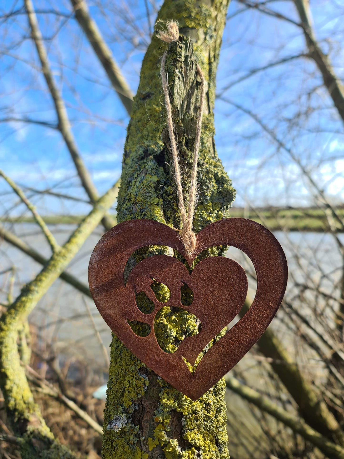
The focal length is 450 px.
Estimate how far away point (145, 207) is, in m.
0.251
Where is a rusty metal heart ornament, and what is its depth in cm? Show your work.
Position in the image: (205, 288)
Edges: (90, 285), (280, 303)
Size in the image = √((280 - 90)² + (303 - 285)²) = 191 px
True size ≈ 9.8 cm
Distance = focal length × true size / size in the image = 450 × 9.8 / 191 = 23.1 cm
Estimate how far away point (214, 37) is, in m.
0.308
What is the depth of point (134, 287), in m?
0.231
